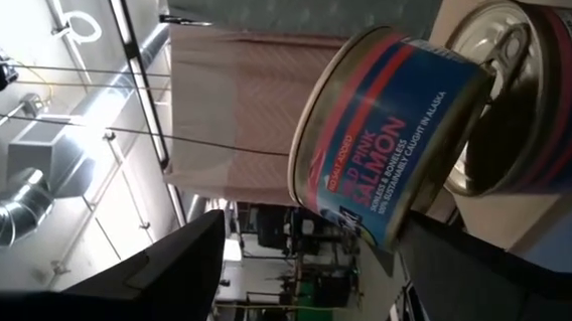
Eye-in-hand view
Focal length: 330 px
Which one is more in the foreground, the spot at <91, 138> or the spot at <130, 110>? The spot at <91, 138>.
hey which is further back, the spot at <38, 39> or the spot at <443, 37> The spot at <38, 39>.
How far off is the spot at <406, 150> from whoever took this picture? 10 cm.
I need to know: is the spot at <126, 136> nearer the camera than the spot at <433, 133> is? Nope.
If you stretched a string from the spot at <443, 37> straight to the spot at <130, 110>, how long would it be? 337 cm.
